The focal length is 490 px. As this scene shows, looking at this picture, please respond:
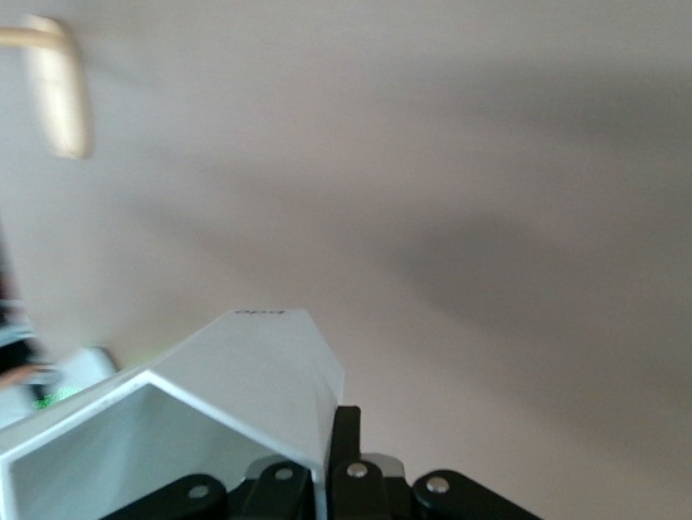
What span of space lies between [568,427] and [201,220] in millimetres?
422

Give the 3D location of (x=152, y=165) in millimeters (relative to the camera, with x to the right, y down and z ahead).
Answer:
(-235, -115, 599)

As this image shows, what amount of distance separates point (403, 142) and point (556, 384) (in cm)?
19.0

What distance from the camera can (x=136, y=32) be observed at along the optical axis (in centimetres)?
53.8

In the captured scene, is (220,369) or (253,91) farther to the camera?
(253,91)

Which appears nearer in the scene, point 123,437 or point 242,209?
point 123,437

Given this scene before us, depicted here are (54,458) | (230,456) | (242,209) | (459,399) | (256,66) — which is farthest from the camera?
(242,209)

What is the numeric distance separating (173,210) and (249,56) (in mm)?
246

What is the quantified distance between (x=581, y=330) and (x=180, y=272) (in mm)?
491

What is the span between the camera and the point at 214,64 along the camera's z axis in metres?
0.460

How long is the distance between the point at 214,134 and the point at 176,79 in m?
0.079

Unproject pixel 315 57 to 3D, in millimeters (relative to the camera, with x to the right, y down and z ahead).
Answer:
(-23, -155, 370)

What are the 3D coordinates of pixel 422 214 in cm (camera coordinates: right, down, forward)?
(5.4, -3.2, 34.4)

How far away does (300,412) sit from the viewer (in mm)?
139

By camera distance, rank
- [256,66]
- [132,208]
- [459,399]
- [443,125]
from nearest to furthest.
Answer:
[443,125], [459,399], [256,66], [132,208]

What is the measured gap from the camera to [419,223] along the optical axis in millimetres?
349

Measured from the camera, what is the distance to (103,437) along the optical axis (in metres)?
0.149

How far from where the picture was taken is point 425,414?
0.397m

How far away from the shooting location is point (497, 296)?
1.050 ft

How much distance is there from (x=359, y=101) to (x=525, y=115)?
0.421 feet

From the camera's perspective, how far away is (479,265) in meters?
0.322

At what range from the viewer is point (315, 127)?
392 mm

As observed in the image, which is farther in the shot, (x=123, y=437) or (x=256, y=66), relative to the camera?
(x=256, y=66)
